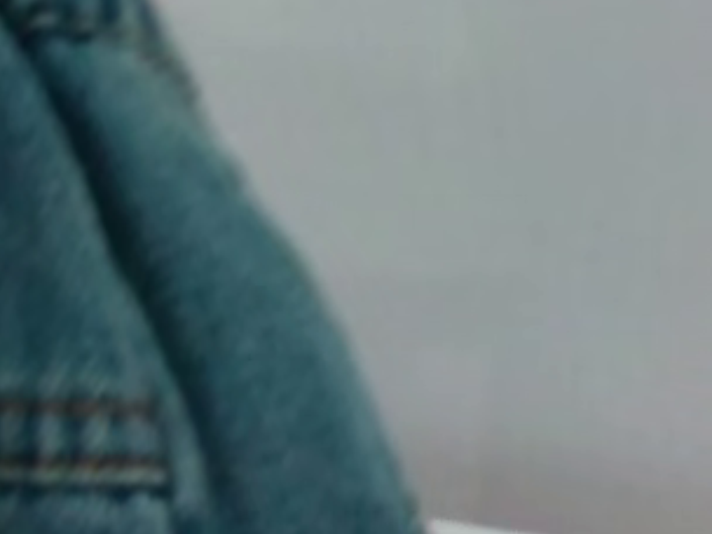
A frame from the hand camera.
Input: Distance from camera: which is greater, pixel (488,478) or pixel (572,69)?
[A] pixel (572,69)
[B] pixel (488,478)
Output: [B] pixel (488,478)
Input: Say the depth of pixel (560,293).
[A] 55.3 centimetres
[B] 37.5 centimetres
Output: [B] 37.5 centimetres
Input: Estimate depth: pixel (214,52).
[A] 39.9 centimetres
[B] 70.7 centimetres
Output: [A] 39.9 centimetres
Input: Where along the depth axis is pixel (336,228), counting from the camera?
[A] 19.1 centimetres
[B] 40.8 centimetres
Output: [B] 40.8 centimetres
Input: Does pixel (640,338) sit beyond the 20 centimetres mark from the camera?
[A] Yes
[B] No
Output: [A] Yes
